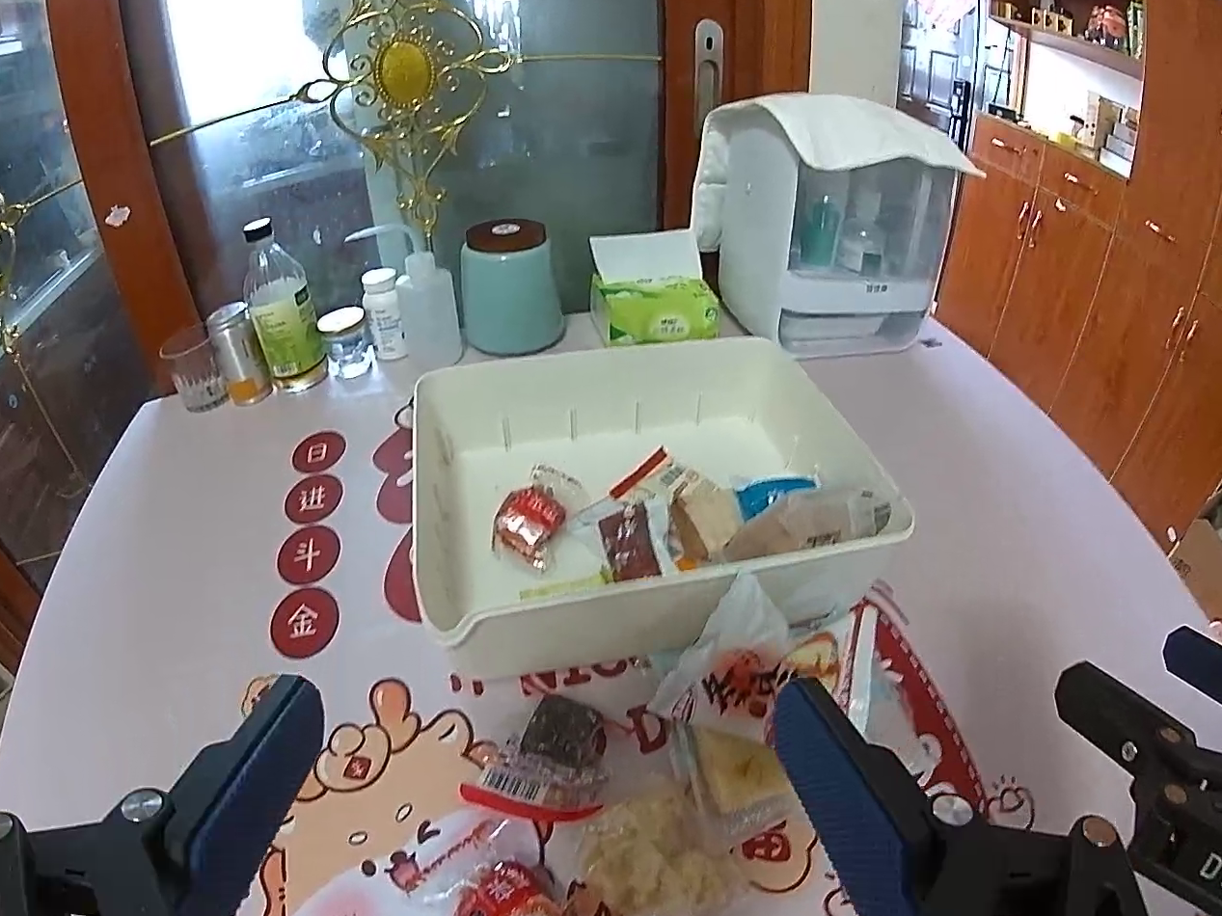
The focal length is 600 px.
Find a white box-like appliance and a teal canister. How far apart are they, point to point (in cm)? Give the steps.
White box-like appliance: at (821, 196), depth ≈ 48.5 cm
Teal canister: at (504, 261), depth ≈ 56.0 cm
Gap in the image plane ≈ 32.5 cm
Depth gap = 56.0 - 48.5 = 7.5 cm
Straight-line distance = √(gap in the image plane² + depth gap²) = √(32.5² + 7.5²) = 33.4 cm
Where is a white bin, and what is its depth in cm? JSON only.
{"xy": [735, 409], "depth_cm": 52.9}
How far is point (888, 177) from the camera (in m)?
0.470
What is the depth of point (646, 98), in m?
0.560
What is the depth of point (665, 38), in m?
0.497
